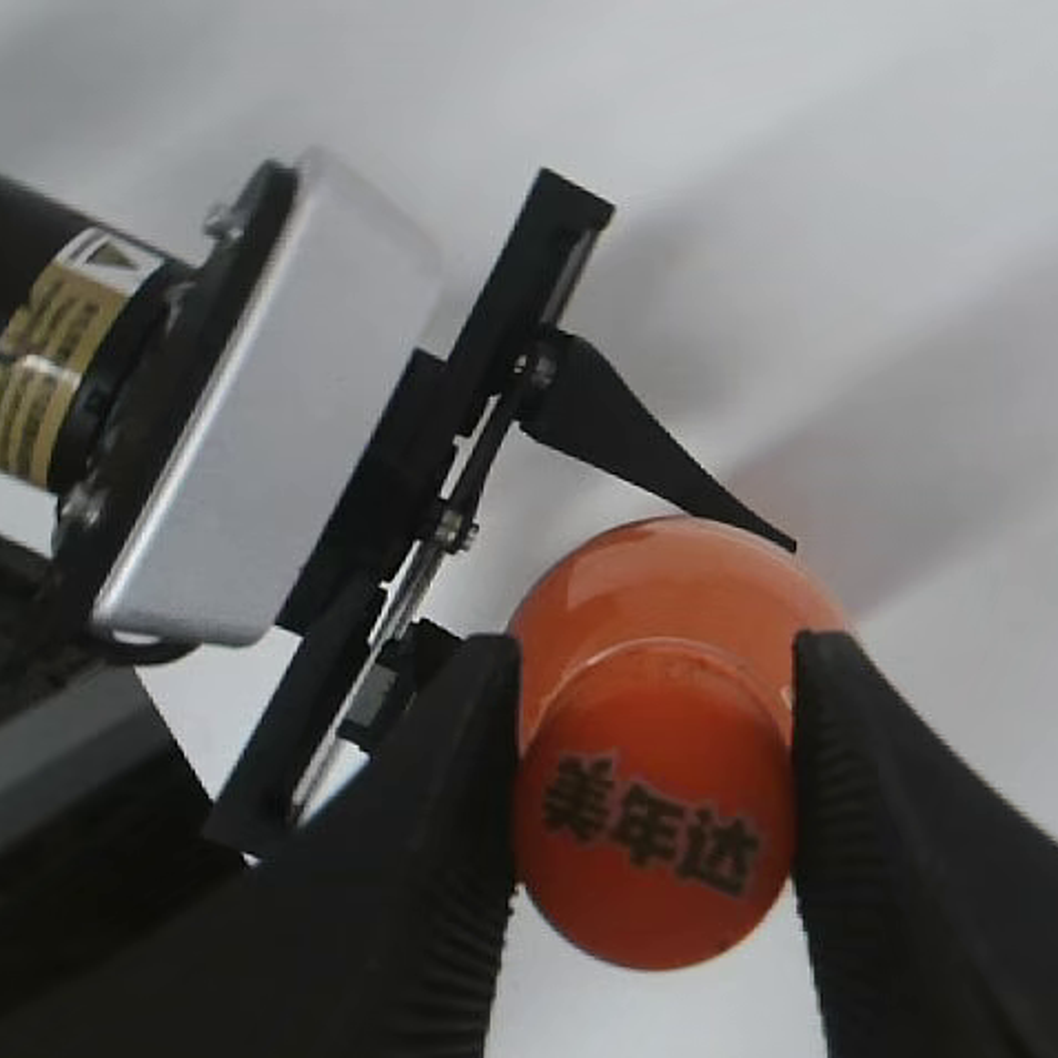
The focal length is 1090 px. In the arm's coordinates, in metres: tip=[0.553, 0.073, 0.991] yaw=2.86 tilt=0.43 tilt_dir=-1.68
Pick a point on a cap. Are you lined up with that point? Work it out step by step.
Cap: at (659, 835)
Where the gripper would land: (660, 719)
Gap right in the image ≈ 0.001 m
Gap up in the image ≈ -0.009 m
Image right, in the arm's axes = (cos(yaw), sin(yaw)) = (cos(2.86), sin(2.86)) = (-0.961, 0.278)
Image up, in the arm's axes = (-sin(yaw), cos(yaw)) = (-0.278, -0.961)
Move = gap right × image right + gap up × image up = 0.001 × (-0.961, 0.278) + (-0.009) × (-0.278, -0.961) = (0.002, 0.009) m
Goal = tip + move = (0.553, 0.073) + (0.002, 0.009) = (0.555, 0.082) m
Distance to move = √(0.002² + 0.009²) = 0.009 m
Lined up (within 0.02 m)? 0.009 < 0.02, so yes
